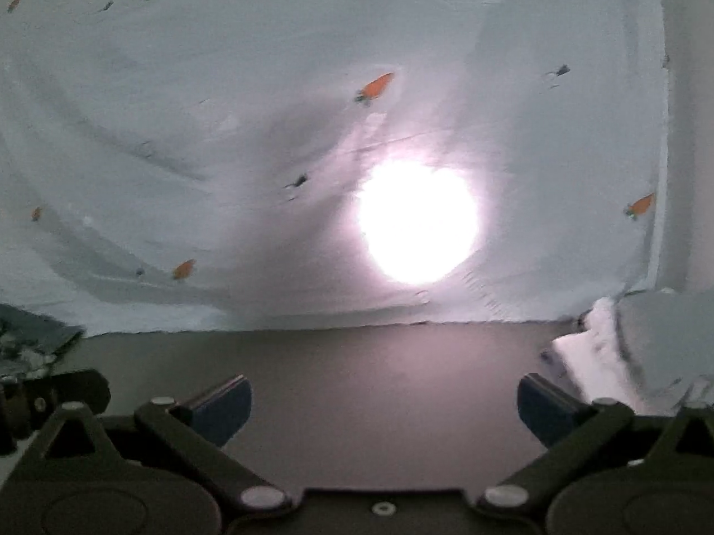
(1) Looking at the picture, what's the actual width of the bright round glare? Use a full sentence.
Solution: The bright round glare is roughly 0.191 meters across.
